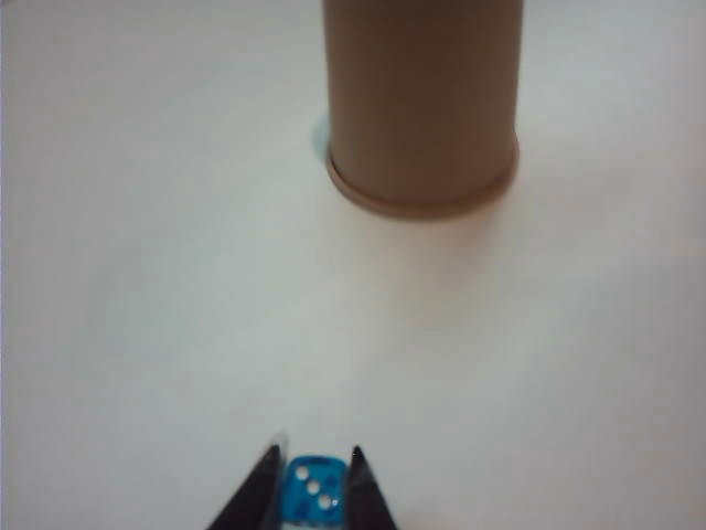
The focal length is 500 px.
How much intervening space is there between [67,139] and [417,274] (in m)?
0.163

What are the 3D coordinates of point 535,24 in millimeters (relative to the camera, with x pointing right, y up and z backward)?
(84, 117, -244)

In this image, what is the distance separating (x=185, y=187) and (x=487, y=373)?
0.422 feet

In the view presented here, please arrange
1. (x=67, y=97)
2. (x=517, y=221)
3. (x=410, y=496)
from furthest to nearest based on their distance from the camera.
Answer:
(x=67, y=97) > (x=517, y=221) > (x=410, y=496)

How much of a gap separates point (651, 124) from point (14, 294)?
23.4cm

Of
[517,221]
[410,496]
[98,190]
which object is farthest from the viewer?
[98,190]

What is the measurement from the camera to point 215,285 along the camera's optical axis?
6.31 inches

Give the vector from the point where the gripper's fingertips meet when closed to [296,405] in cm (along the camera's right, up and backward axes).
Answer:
(-0.8, 0.1, -3.9)

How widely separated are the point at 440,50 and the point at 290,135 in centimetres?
8.9

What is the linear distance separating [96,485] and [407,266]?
103mm

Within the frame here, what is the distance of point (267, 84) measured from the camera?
229 mm

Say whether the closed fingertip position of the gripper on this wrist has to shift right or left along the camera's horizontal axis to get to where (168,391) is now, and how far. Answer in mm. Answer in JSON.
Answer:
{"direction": "left", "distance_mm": 44}

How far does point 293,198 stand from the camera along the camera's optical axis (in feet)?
0.598

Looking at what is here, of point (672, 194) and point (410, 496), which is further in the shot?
point (672, 194)

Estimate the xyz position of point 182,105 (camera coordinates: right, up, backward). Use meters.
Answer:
(-0.080, 0.071, -0.224)

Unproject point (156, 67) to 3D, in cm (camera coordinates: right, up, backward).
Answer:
(-10.0, 9.7, -24.5)

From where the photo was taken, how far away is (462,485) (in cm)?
11.8

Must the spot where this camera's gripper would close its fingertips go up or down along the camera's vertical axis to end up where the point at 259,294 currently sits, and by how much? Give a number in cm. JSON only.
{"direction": "up", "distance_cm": 2.9}

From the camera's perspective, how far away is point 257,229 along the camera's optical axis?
17.4 cm

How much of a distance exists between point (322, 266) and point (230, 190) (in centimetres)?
5.3

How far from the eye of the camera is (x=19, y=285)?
0.166 m

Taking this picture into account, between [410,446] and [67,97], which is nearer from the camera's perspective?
[410,446]

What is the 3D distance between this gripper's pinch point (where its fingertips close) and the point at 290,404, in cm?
4.0

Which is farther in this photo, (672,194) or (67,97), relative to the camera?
(67,97)

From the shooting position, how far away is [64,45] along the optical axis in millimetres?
265

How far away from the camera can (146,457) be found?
5.04 inches

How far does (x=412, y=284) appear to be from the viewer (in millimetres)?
155
